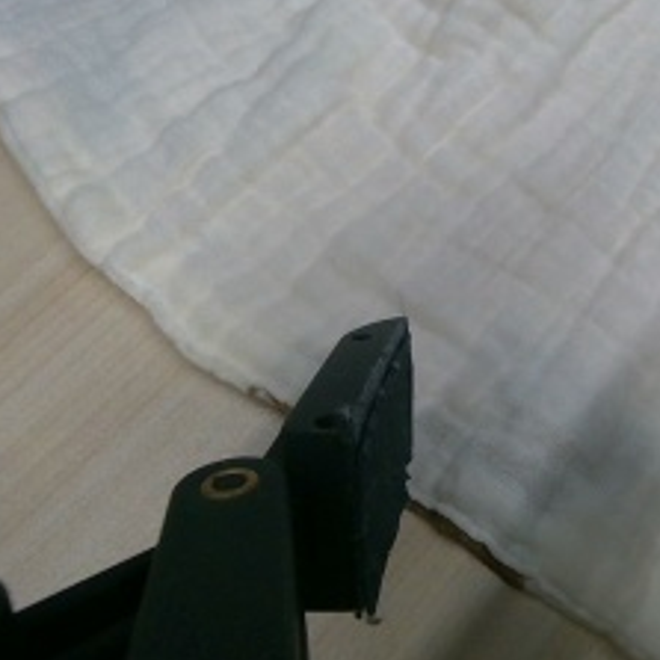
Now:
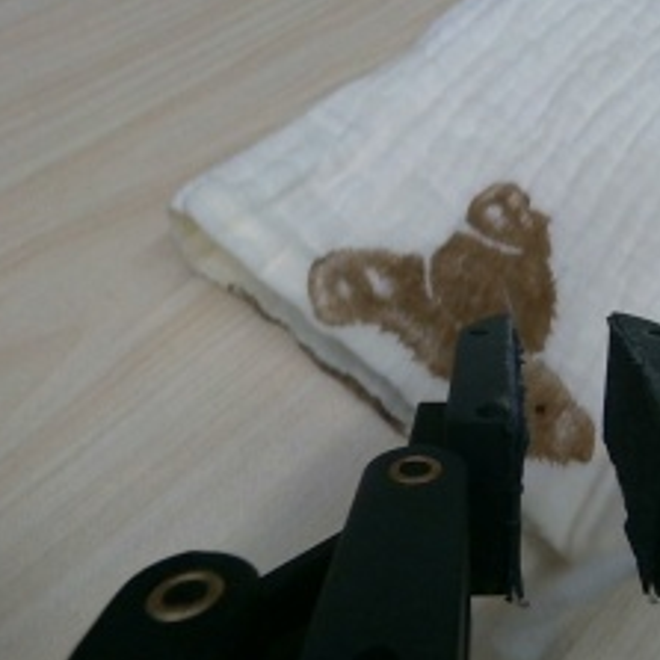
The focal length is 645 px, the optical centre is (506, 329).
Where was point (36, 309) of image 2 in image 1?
out of view
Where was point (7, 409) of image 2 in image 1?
out of view
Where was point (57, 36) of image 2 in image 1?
out of view
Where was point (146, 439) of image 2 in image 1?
[45, 418]
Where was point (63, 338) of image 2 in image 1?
out of view
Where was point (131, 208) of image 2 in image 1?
out of view
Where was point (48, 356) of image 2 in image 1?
out of view
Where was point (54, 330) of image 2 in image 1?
out of view
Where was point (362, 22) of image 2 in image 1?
out of view
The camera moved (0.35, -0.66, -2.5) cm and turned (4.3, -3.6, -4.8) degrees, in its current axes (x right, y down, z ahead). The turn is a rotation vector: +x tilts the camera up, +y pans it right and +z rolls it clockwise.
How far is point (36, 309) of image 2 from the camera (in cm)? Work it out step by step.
Same point in image 1: out of view, so can't triangulate
Estimated depth ≈ 16.0 cm
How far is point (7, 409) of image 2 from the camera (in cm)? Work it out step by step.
Same point in image 1: out of view, so can't triangulate
Estimated depth ≈ 14.8 cm
